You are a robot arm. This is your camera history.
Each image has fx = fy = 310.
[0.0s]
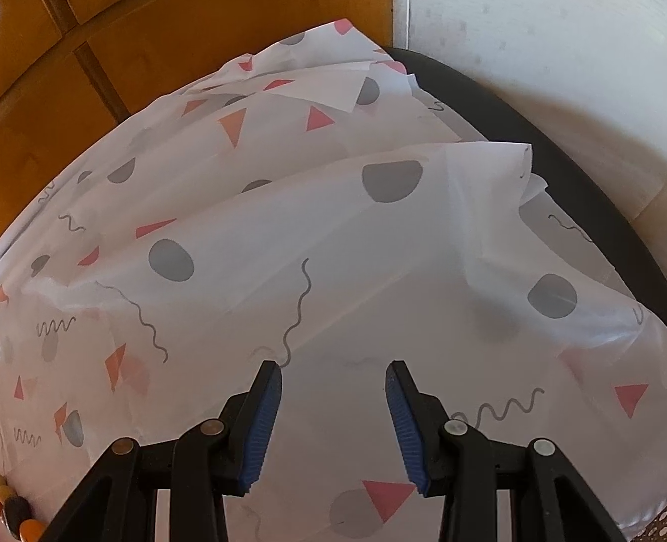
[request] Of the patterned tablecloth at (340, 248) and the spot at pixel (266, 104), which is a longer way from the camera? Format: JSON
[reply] {"estimate": "spot at pixel (266, 104)"}
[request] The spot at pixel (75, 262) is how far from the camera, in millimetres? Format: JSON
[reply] {"estimate_mm": 192}
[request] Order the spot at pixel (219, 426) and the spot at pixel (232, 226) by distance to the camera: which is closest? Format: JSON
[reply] {"estimate": "spot at pixel (219, 426)"}
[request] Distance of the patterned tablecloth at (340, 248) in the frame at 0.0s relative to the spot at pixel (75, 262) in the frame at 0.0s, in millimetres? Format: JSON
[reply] {"estimate_mm": 222}
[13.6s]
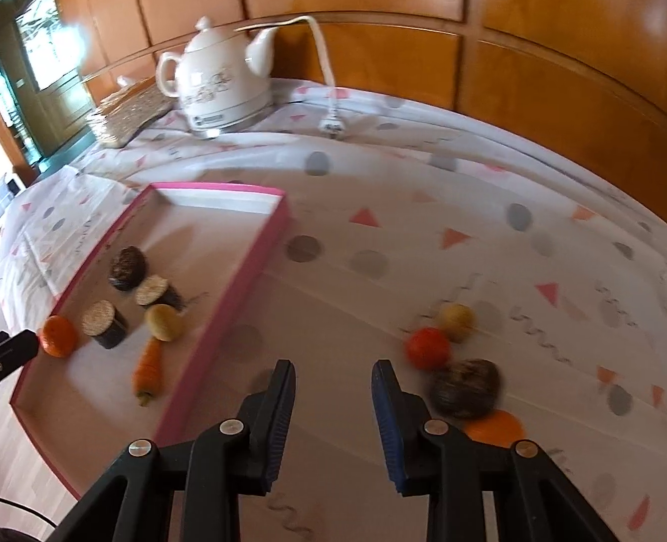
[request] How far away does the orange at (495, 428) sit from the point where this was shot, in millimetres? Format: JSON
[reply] {"estimate_mm": 134}
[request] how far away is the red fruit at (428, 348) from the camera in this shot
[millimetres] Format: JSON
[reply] {"estimate_mm": 180}
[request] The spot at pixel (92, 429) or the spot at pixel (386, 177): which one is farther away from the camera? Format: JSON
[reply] {"estimate": "spot at pixel (386, 177)"}
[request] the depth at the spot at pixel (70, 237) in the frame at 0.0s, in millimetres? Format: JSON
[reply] {"estimate_mm": 200}
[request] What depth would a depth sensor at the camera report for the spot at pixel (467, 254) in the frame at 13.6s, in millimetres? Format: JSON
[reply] {"estimate_mm": 249}
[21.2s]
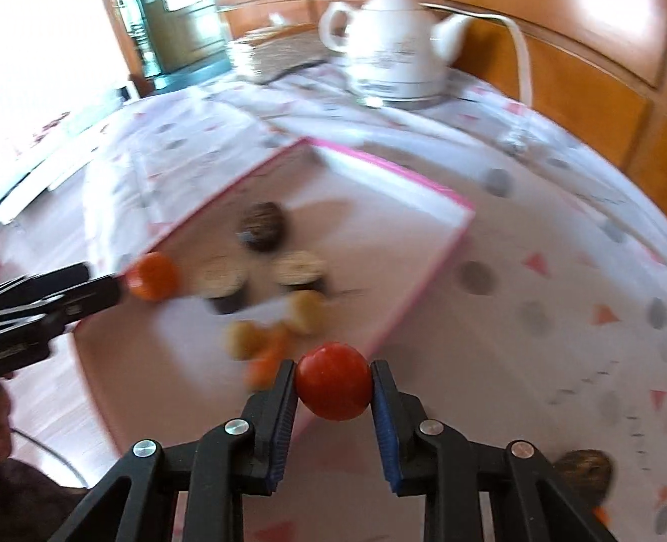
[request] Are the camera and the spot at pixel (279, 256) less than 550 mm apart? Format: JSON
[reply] {"estimate": true}
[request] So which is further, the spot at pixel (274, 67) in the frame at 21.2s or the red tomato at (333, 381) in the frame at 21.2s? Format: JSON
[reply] {"estimate": "spot at pixel (274, 67) in the frame at 21.2s"}
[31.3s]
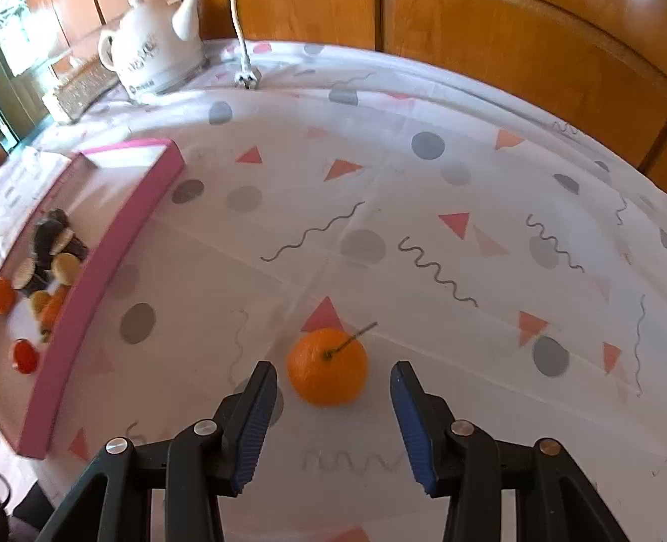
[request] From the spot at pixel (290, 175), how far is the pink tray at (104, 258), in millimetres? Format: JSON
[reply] {"estimate_mm": 163}
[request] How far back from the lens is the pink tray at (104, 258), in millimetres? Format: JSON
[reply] {"estimate_mm": 185}
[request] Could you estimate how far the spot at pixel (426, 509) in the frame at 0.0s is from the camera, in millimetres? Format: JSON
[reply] {"estimate_mm": 117}
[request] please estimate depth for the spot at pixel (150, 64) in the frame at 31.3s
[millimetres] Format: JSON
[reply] {"estimate_mm": 319}
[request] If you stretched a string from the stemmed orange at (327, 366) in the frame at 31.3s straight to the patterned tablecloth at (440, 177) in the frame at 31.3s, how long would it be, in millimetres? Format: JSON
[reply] {"estimate_mm": 185}
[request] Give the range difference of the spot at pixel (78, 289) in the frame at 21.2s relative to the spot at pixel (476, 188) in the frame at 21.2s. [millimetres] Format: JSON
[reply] {"estimate_mm": -142}
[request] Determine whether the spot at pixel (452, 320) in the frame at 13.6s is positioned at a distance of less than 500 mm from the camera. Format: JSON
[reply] {"estimate": true}
